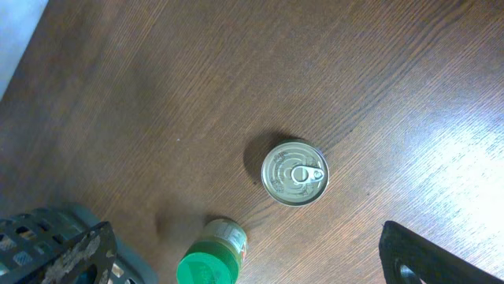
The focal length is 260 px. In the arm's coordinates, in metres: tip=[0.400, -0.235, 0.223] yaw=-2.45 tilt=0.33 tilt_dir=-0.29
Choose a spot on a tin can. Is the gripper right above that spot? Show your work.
Tin can: pixel (294, 170)
Going straight down, the gripper lands at: (284, 145)
Gap right in the image ~ 0.013 m
Gap up in the image ~ -0.029 m
Image right, in the arm's axes = (cos(yaw), sin(yaw)) = (cos(-2.45), sin(-2.45)) = (-0.770, -0.638)
Image up, in the arm's axes = (-sin(yaw), cos(yaw)) = (0.638, -0.770)
Move = gap right * image right + gap up * image up = 0.013 * (-0.770, -0.638) + (-0.029) * (0.638, -0.770) = (-0.029, 0.014) m
Target = tip + move = (0.400, -0.235) + (-0.029, 0.014) = (0.371, -0.221) m
Length of the move = sqrt((-0.029)**2 + 0.014**2) = 0.032 m
Lined up (within 0.02 m)? 0.032 >= 0.02, so no
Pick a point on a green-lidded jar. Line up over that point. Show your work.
Green-lidded jar: pixel (210, 263)
Going straight down, the gripper lands at: (284, 145)
Gap right in the image ~ -0.071 m
Gap up in the image ~ -0.124 m
Image right, in the arm's axes = (cos(yaw), sin(yaw)) = (cos(-2.45), sin(-2.45)) = (-0.770, -0.638)
Image up, in the arm's axes = (-sin(yaw), cos(yaw)) = (0.638, -0.770)
Move = gap right * image right + gap up * image up = -0.071 * (-0.770, -0.638) + (-0.124) * (0.638, -0.770) = (-0.024, 0.141) m
Target = tip + move = (0.400, -0.235) + (-0.024, 0.141) = (0.376, -0.094) m
Length of the move = sqrt((-0.024)**2 + 0.141**2) = 0.143 m
Lined up before moving (within 0.02 m)? 0.143 >= 0.02, so no
